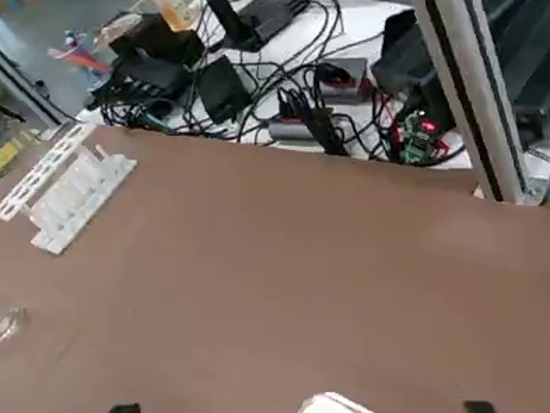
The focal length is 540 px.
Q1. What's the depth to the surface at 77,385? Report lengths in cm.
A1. About 71.8 centimeters

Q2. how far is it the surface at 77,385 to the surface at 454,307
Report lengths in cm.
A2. About 49.0 centimeters

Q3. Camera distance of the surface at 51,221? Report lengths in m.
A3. About 0.983 meters

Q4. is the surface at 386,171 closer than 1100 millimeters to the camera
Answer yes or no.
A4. Yes

